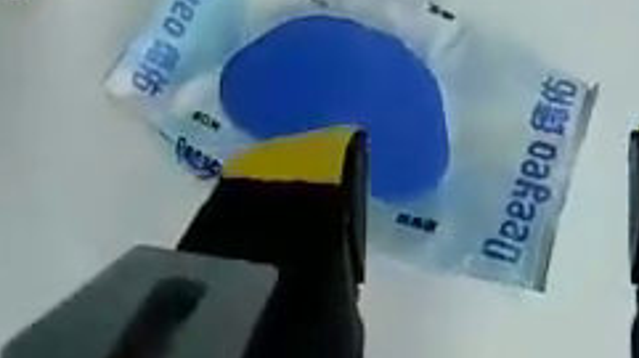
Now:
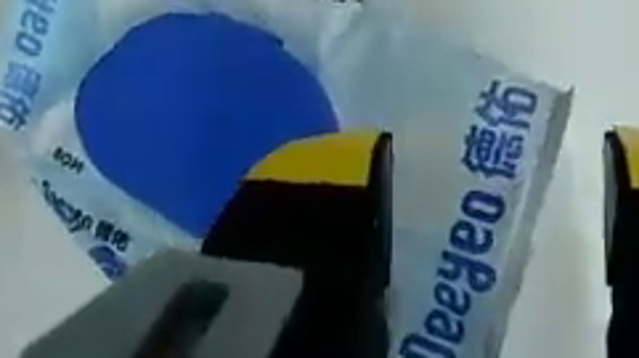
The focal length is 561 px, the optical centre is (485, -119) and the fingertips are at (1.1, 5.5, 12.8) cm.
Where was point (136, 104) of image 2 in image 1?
[279, 82]
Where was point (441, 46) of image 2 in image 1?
[515, 52]
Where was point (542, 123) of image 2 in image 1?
[579, 103]
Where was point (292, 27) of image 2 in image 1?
[413, 35]
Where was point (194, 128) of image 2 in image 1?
[333, 100]
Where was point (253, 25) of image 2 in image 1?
[381, 31]
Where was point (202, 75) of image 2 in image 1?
[337, 65]
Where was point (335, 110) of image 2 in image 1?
[442, 94]
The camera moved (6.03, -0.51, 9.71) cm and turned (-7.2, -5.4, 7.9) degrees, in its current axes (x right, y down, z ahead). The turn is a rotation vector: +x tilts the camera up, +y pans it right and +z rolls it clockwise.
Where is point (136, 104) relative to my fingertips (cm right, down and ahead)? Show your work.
In image 1: (279, 82)
Lens distortion: too large to triangulate
Estimated depth ≈ 15.4 cm
Right of the camera ≈ -12.0 cm
Down from the camera ≈ 7.7 cm
Offset = (right, down, depth) - fingertips = (-12.0, 7.7, 15.4) - (1.1, 5.5, 12.8) = (-13.1, 2.2, 2.6) cm
Between the fingers? no
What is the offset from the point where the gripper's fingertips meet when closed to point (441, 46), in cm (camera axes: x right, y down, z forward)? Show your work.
In image 1: (515, 52)
Lens distortion: small
Corrected for the turn = (515, 52) rotated by (7.2, 5.4, -7.9) degrees = (585, -30)
Disparity in x = 585 - 441 = 144 px
Pixels from centre = 585 - 485 = 100 px
Depth = (focal length · move right - pixels from centre · move ahead) / disparity = (561 · 6.03 - 100 · 9.71) / 144 = (3382.83 - 971) / 144 = 2411.83 / 144 = 16.7 cm
Right of the camera ≈ -1.3 cm
Down from the camera ≈ 5.1 cm
Offset = (right, down, depth) - fingertips = (-1.3, 5.1, 16.7) - (1.1, 5.5, 12.8) = (-2.4, -0.4, 3.9) cm
Between the fingers? no
